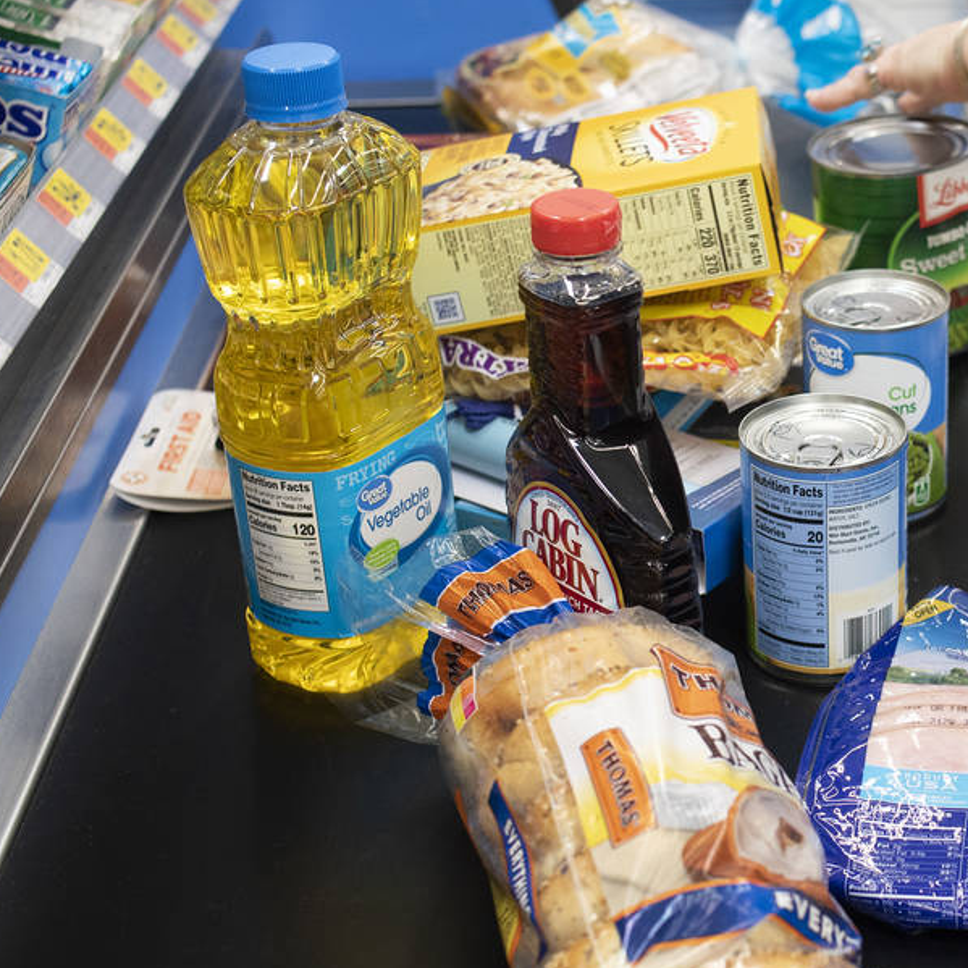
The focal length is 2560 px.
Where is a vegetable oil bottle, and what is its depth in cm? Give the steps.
Location: (322, 370)
Opposite edges: (293, 46), (346, 690)
Apparent span = √((346 − 293)² + (690 − 46)²) = 646 px
True span ≈ 28.0 cm
Depth = focal length × true span ÷ apparent span = 2560 × 28.0 ÷ 646 = 111.0 cm
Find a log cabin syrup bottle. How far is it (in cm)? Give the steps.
Location: (593, 427)
Opposite edges: (559, 194), (621, 606)
Apparent span = √((621 − 559)² + (606 − 194)²) = 417 px
True span ≈ 17.2 cm
Depth = focal length × true span ÷ apparent span = 2560 × 17.2 ÷ 417 = 105.6 cm
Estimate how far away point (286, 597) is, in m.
1.077
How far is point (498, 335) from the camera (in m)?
1.257
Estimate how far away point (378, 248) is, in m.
1.174
